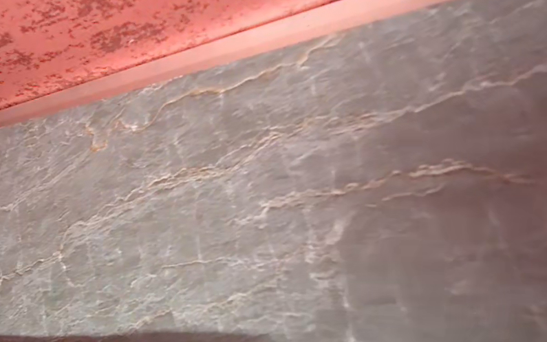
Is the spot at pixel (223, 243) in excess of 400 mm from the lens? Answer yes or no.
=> No.
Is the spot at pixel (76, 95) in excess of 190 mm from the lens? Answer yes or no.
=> Yes.
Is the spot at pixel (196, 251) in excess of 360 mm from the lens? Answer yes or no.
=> No.
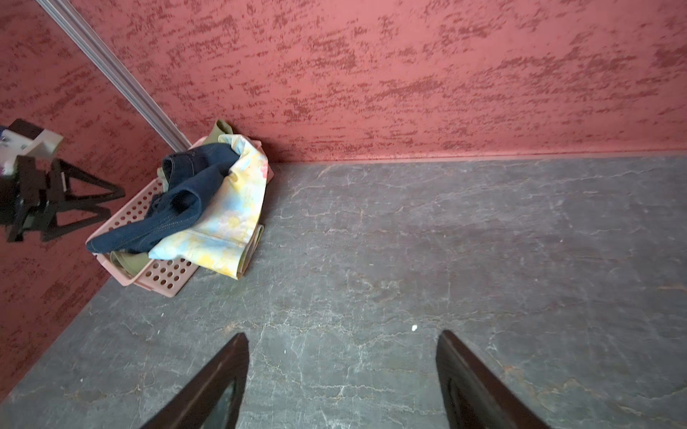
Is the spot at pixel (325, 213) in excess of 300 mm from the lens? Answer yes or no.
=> Yes.
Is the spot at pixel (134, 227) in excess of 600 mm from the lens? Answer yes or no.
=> No.
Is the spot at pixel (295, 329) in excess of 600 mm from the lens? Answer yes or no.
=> No.
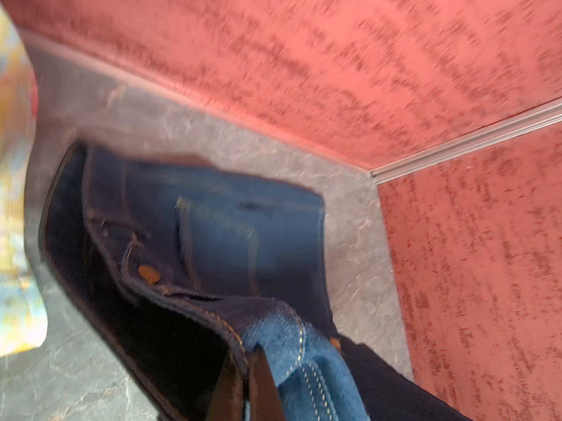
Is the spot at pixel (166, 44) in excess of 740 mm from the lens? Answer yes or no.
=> No.
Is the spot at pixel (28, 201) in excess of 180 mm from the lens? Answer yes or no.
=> Yes.
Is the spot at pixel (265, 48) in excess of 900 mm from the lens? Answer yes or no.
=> No.
